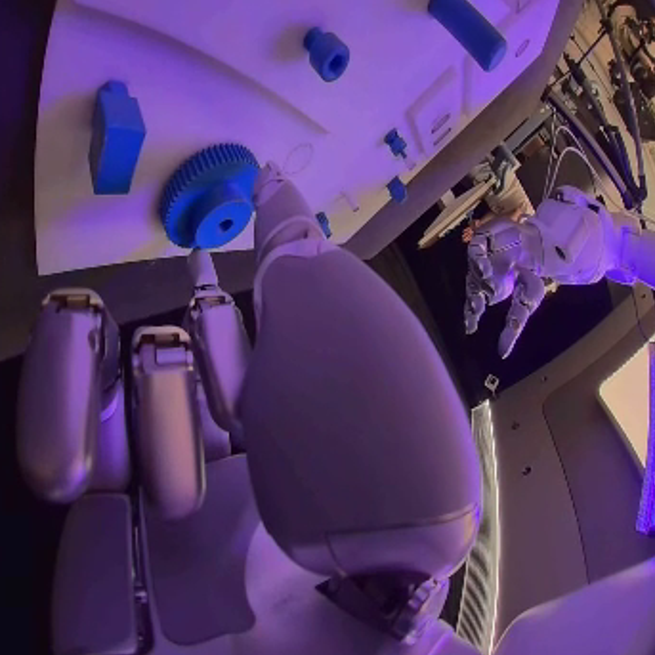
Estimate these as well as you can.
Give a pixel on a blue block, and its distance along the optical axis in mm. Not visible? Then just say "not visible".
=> column 115, row 134, 48 mm
